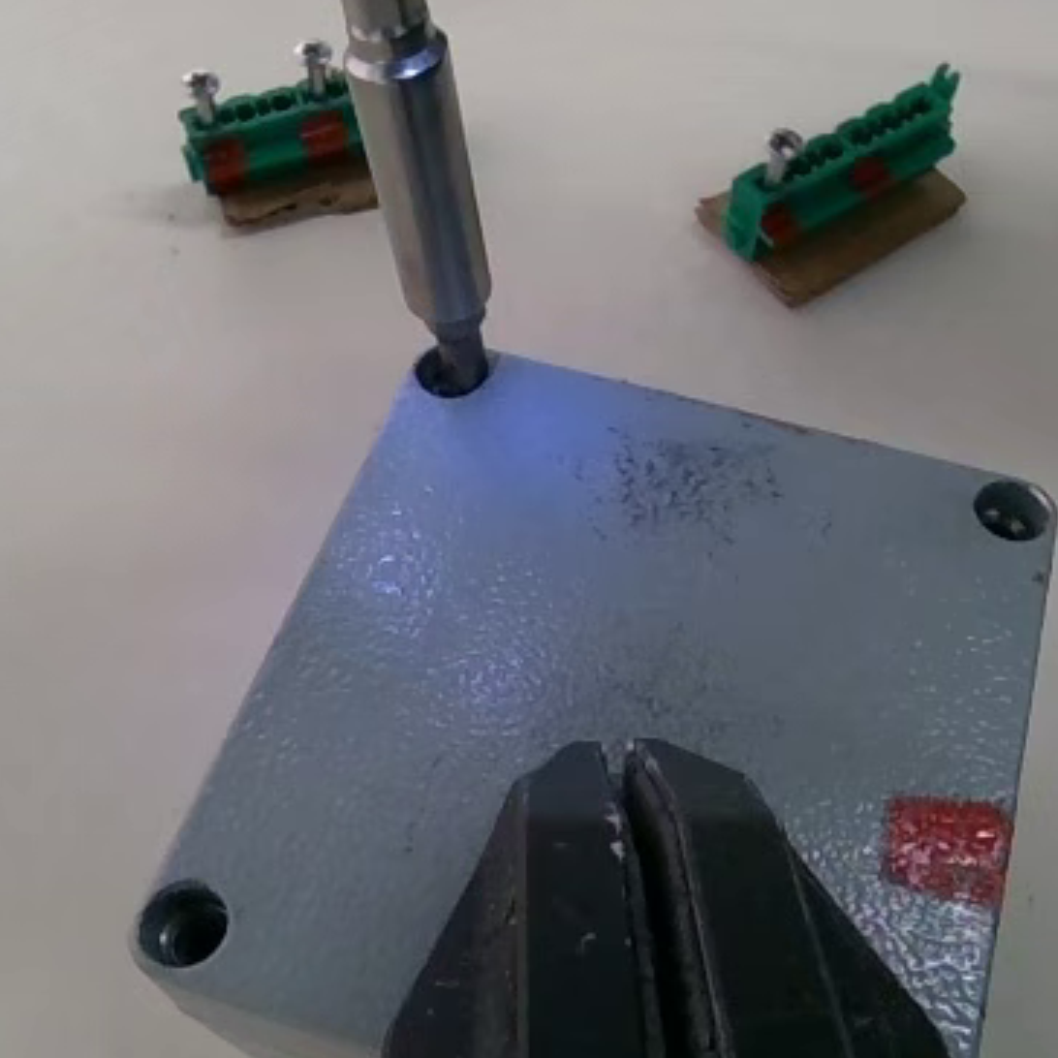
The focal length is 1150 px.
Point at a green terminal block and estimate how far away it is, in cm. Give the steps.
Location: (876, 152)
Edge pixels: (725, 228), (950, 111)
Size in the image = sqrt((950 - 725)^2 + (228 - 111)^2) = 254 px
Real size: about 4.3 cm
Distance = focal length * real size / size in the image = 1150 * 4.3 / 254 = 19.5 cm
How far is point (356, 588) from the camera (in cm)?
10.9
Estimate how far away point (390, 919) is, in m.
0.094
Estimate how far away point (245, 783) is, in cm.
10.0
